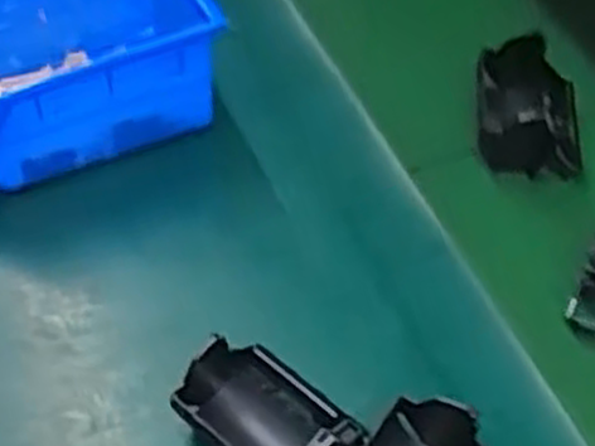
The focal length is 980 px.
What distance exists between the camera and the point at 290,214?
1.631 feet

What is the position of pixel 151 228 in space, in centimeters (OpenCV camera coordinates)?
(-7.3, 0.3, 49.3)

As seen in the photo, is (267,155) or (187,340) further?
(267,155)

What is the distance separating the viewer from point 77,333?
45.0cm

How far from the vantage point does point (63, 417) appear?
417mm

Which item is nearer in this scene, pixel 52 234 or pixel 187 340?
pixel 187 340

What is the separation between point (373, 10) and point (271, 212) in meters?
0.254

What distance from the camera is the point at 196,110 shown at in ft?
1.712

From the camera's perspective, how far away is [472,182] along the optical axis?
1.765 ft

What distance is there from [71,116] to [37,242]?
0.231 ft

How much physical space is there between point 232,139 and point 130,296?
111 mm

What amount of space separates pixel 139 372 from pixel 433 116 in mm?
385

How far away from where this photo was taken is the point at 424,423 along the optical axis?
0.394 metres

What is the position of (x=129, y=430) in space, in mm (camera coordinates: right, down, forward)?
(-72, 89, 414)

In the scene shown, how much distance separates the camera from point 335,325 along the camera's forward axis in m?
0.454

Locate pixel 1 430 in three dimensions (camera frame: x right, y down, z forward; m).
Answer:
(-0.130, 0.091, 0.415)

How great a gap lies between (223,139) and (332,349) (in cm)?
14.3

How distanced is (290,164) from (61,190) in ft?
0.397

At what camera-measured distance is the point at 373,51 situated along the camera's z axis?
2.367ft

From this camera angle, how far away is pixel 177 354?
44.0 centimetres
